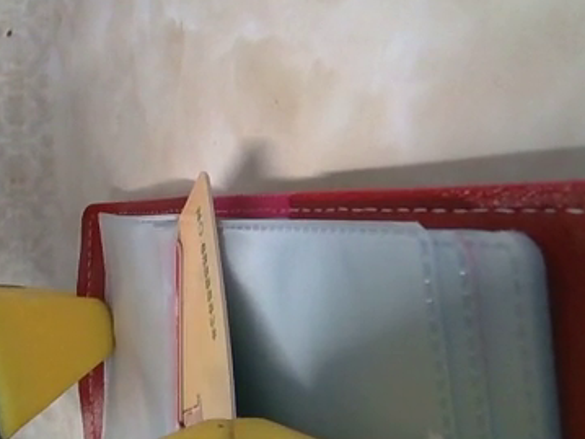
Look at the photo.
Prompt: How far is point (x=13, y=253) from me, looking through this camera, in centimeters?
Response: 32.2 cm.

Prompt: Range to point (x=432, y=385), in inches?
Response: 3.0 in.

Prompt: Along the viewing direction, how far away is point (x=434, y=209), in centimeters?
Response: 8.0 cm.

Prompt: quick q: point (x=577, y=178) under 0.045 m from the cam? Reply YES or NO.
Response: NO.

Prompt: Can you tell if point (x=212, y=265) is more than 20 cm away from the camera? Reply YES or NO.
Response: NO.

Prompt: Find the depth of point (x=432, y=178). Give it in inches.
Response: 3.3 in.

